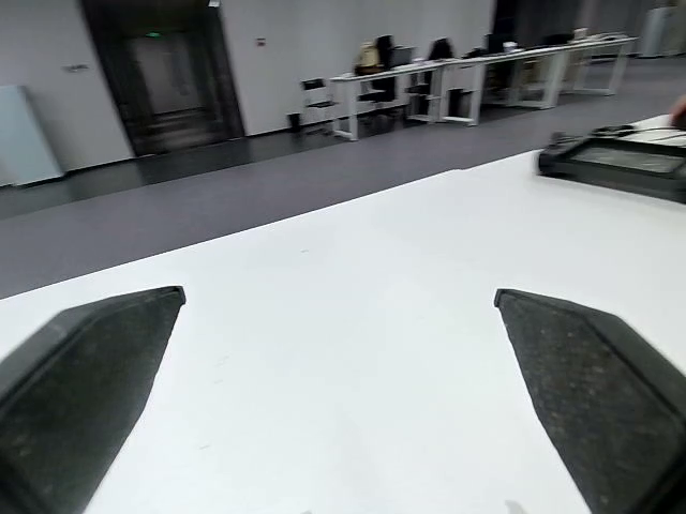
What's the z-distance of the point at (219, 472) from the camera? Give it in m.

Approximately 0.166 m.

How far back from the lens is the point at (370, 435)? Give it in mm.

The camera is 173 mm from the point at (370, 435).

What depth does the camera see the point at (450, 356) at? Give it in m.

The depth is 0.212 m.

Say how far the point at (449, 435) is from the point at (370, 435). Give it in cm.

It's about 4.1 cm.

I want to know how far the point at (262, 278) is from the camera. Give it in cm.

32.2 cm.

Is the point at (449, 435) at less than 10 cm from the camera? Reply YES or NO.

NO

